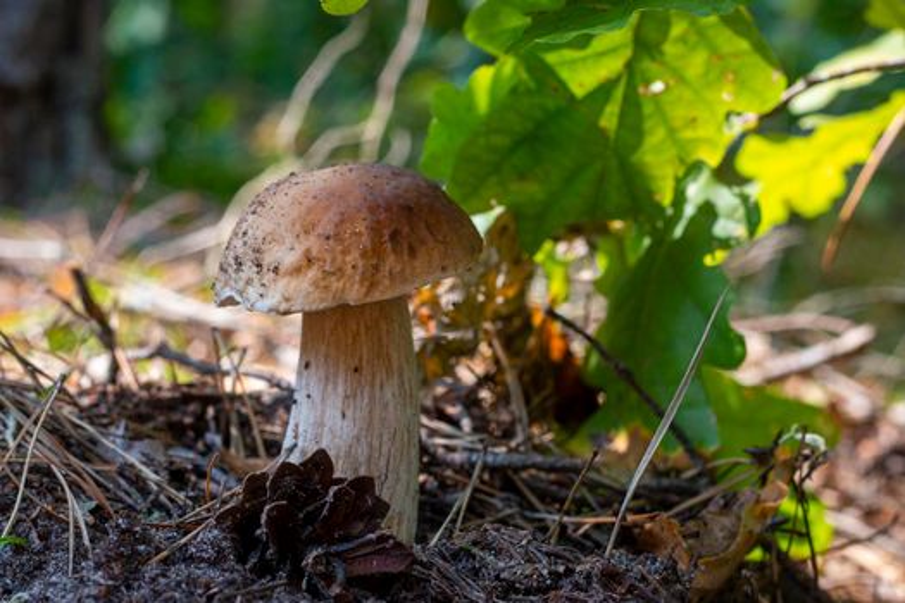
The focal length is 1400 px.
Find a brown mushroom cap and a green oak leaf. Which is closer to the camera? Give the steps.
Brown mushroom cap: at (342, 240), depth ~ 38.6 cm
Green oak leaf: at (599, 121), depth ~ 48.9 cm
Depths: 38.6 < 48.9
Answer: brown mushroom cap
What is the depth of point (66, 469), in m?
0.416
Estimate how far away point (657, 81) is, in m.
0.482
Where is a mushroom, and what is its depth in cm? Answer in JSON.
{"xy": [352, 309], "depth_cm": 42.1}
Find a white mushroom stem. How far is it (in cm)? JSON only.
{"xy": [361, 400], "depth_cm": 42.6}
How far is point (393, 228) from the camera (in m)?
0.390
